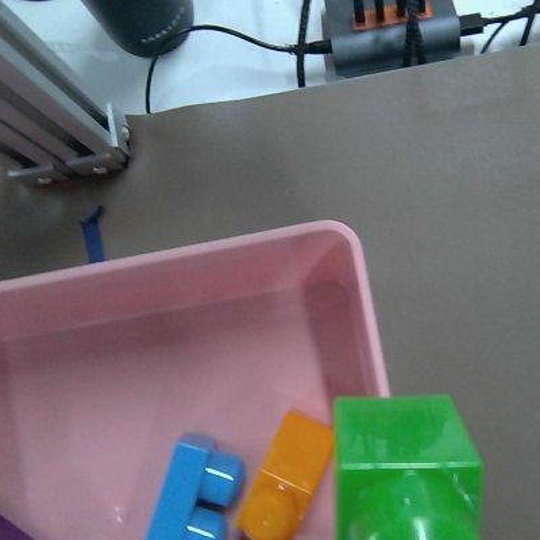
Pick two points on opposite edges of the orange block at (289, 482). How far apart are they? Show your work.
True span: about 2.9 cm
Endpoints: (260, 469), (312, 493)
Span in the image = sqrt((312 - 260)^2 + (493 - 469)^2) = 57 px
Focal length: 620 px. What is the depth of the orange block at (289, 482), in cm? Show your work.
Distance = focal length * true span / span in the image = 620 * 2.9 / 57 = 31.5 cm
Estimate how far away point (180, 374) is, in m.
0.36
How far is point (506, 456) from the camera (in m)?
0.36
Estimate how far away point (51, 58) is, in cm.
28.6
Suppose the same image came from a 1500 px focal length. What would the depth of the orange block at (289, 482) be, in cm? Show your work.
Distance = focal length * true span / span in the image = 1500 * 2.9 / 57 = 76.3 cm
